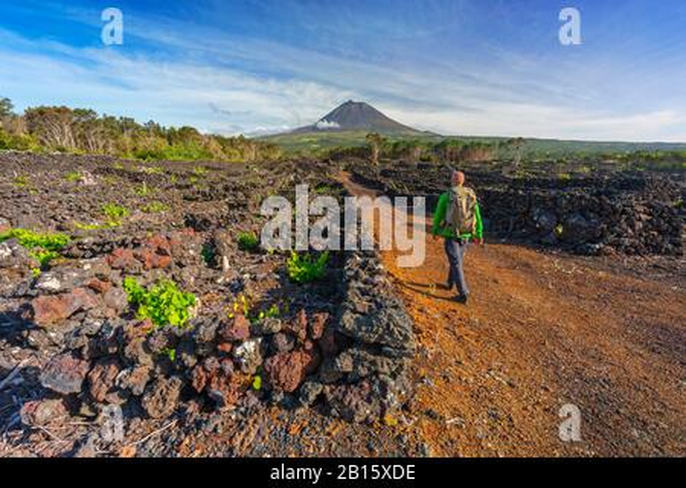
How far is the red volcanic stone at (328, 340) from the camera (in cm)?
356.2
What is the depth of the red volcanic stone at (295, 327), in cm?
361.8
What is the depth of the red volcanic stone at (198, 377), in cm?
343.6
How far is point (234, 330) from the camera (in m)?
3.520
